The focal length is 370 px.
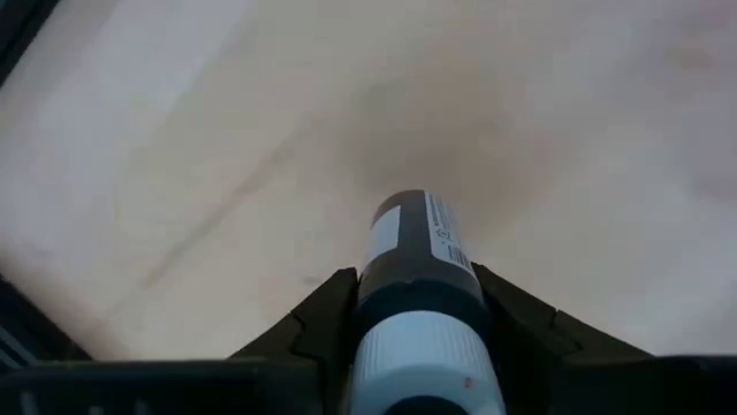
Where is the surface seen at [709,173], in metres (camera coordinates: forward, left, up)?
(0.145, -0.133, 0.015)

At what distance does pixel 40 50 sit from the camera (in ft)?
0.539

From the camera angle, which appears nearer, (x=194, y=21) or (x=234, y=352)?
(x=194, y=21)

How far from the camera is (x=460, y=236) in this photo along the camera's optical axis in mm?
107

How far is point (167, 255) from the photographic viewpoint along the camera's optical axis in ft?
0.620

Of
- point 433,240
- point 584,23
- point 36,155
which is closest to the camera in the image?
point 433,240

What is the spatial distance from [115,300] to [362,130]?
6.53 inches

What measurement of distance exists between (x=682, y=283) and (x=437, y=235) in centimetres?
13.6

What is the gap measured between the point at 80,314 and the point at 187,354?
6.6 centimetres

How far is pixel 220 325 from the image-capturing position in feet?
0.650

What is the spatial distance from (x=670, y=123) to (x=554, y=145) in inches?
1.68

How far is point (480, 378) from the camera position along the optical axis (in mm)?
59

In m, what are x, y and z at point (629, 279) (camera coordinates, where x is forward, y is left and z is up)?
(0.162, -0.113, -0.030)

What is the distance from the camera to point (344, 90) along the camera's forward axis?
0.153m

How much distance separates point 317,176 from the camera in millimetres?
166

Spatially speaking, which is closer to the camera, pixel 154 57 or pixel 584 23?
pixel 584 23

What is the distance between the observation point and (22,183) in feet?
0.614

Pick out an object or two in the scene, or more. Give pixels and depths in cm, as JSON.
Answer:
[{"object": "dark food coloring bottle", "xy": [417, 259], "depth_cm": 8.2}, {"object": "pale cap", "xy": [425, 363], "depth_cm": 6.0}]
